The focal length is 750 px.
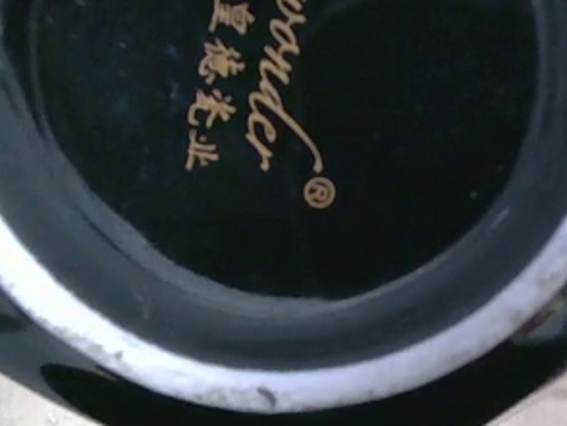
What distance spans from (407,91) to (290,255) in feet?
0.067

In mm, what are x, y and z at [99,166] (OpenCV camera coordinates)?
(-18, -5, 80)

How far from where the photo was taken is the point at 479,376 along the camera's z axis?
67mm

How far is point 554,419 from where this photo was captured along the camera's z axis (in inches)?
8.07

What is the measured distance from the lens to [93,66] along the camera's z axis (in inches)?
3.13

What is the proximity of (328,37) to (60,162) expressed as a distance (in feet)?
0.097

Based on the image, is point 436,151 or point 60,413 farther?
point 60,413

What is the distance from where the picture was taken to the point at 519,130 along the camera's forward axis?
2.91 inches

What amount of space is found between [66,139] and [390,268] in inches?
1.38

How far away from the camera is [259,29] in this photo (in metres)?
0.078

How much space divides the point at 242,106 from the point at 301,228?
14 mm

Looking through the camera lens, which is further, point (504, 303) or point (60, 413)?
point (60, 413)

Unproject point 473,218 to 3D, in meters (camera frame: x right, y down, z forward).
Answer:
(0.019, 0.001, 0.075)

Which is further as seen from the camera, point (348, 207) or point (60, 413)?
point (60, 413)

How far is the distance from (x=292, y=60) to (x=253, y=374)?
0.104 feet

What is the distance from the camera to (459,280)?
7.1 centimetres

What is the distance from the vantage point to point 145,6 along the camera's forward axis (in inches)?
3.12

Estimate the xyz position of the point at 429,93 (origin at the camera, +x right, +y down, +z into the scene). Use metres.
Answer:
(0.015, -0.012, 0.076)

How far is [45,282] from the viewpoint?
2.82 inches

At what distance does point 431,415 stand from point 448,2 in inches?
1.61

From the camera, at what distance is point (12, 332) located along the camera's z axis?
72 mm
